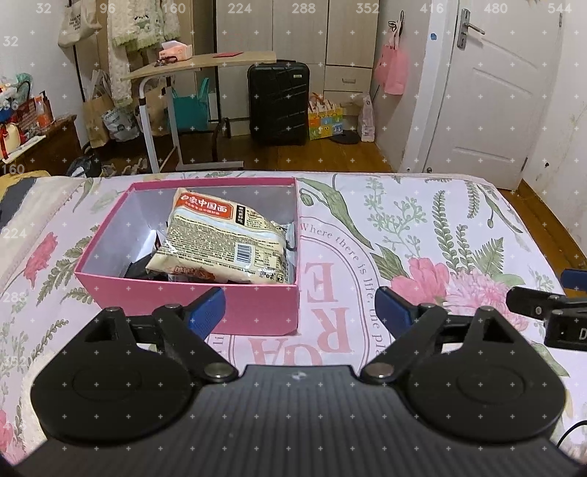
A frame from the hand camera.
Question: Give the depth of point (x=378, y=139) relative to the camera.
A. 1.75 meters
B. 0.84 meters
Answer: A.

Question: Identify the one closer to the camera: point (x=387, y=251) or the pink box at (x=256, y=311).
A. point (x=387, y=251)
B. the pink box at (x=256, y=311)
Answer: B.

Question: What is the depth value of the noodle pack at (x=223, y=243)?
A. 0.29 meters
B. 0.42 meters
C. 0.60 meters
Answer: A.

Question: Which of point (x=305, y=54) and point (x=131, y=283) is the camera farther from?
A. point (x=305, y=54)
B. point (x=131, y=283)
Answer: A.

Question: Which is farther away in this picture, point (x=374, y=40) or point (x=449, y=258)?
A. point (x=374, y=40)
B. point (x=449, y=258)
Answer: A.

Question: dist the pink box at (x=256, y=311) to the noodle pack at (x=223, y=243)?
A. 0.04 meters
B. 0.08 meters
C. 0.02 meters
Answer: B.

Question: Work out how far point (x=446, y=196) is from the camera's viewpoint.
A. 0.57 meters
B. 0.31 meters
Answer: A.

